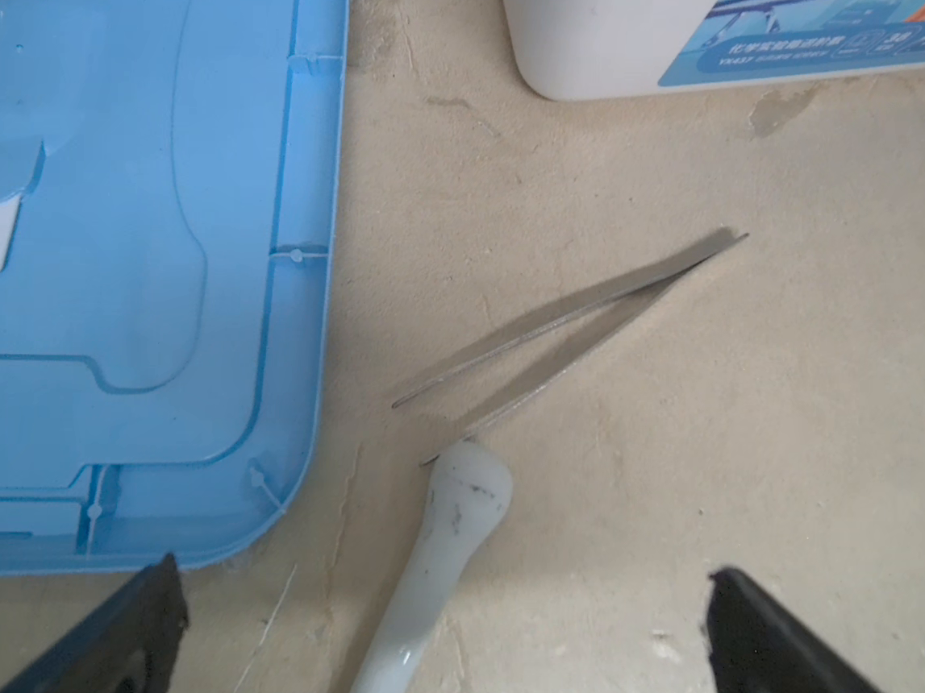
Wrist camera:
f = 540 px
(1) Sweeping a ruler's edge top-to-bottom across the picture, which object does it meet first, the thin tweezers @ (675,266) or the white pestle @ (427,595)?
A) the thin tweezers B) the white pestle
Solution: A
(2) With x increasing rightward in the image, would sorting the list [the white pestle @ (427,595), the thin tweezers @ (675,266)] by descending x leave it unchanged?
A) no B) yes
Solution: A
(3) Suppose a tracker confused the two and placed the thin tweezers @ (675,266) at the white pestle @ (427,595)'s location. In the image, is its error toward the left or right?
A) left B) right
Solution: A
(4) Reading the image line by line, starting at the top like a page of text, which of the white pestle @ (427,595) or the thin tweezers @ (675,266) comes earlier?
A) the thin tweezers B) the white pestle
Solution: A
